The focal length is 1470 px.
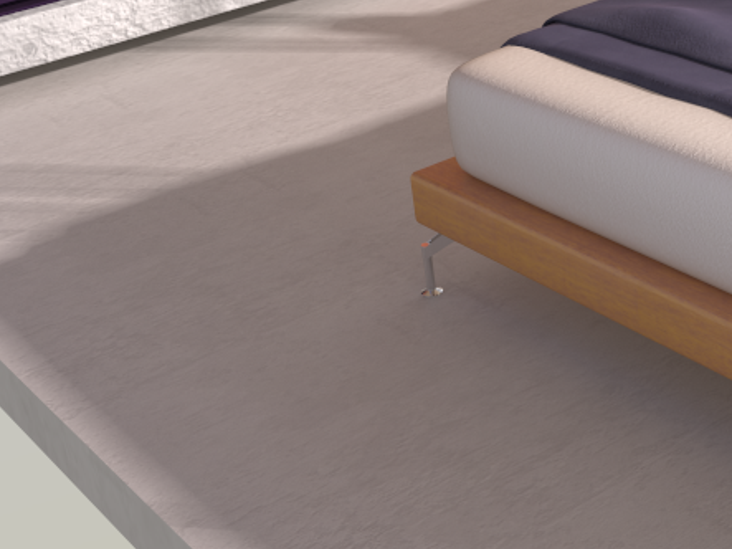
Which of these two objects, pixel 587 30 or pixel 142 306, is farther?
pixel 142 306

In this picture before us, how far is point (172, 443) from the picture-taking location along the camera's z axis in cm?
303

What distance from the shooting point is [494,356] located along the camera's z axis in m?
3.15

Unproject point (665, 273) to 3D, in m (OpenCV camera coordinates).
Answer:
(0.56, 0.00, 2.73)

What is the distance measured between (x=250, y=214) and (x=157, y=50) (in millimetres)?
1623

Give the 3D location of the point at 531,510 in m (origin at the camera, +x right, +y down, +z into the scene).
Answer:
(0.30, 0.42, 2.66)

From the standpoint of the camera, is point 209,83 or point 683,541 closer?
point 683,541

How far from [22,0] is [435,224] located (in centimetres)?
242

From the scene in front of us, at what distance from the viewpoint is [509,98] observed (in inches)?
118

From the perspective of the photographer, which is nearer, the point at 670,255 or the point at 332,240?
the point at 670,255

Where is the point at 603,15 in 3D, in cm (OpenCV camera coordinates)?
(53, -58, 323)

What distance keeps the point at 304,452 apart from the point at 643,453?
0.66 meters

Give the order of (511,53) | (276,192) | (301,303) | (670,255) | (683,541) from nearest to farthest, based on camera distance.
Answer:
(683,541) → (670,255) → (511,53) → (301,303) → (276,192)

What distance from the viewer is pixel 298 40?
5.32m

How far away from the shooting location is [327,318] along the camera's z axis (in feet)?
11.2

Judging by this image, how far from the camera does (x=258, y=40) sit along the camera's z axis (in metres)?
5.38

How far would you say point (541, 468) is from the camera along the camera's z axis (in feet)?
9.08

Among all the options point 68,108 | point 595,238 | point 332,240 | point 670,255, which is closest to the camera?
point 670,255

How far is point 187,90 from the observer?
4.98m

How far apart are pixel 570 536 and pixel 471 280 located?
3.33 ft

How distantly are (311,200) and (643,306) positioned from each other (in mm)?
1464

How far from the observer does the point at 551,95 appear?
9.60 feet

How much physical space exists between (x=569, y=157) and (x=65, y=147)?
2.22 metres
